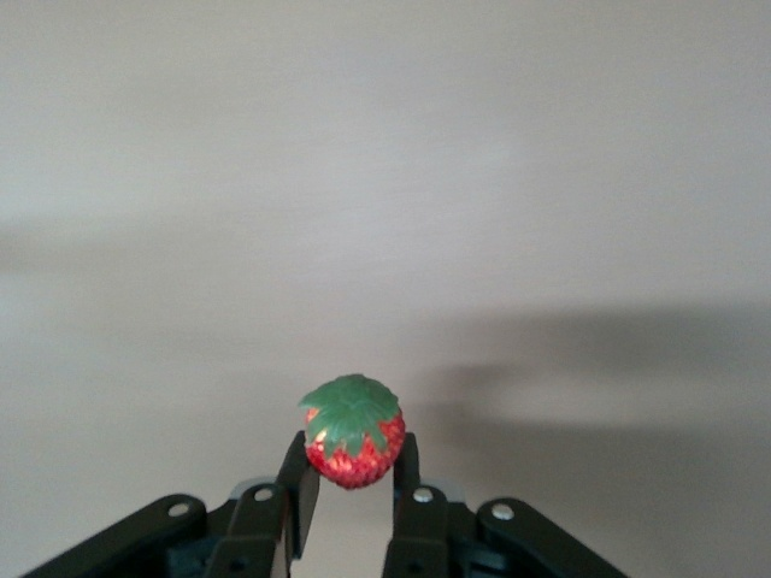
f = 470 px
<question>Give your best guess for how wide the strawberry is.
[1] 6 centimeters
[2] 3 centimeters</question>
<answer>[2] 3 centimeters</answer>
